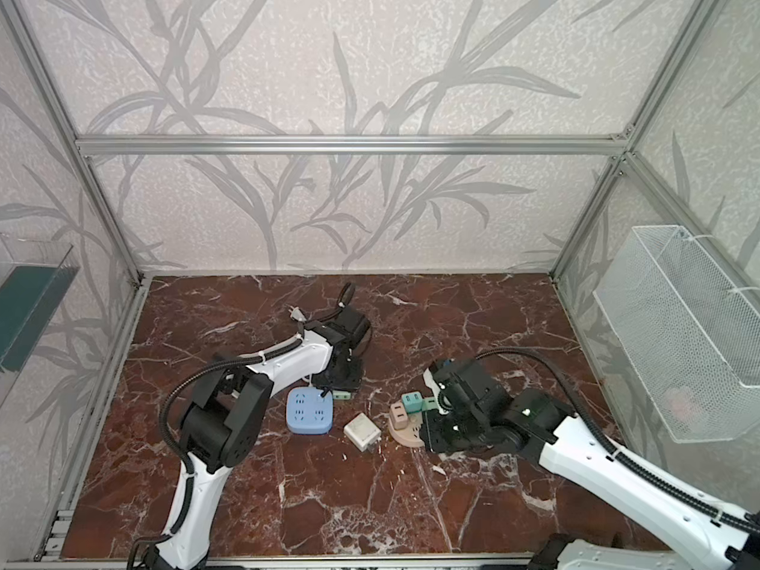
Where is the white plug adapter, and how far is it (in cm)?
(361, 429), 91.5 cm
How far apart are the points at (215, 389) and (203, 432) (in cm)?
5.6
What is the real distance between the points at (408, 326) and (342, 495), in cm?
45.6
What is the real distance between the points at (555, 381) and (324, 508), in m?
0.601
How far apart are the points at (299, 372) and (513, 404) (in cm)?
29.7
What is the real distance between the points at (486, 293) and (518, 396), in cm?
68.4
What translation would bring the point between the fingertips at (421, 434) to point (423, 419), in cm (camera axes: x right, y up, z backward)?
-1.6, 5.0, 9.1
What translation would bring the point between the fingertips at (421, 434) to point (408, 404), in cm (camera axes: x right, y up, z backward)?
-0.2, 2.9, -12.0
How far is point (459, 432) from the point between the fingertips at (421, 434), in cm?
14.4
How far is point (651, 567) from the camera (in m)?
0.520
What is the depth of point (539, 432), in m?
0.518
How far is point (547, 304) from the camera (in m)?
1.180
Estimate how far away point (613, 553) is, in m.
0.583
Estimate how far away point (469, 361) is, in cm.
60.4
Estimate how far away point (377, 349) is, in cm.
108.2
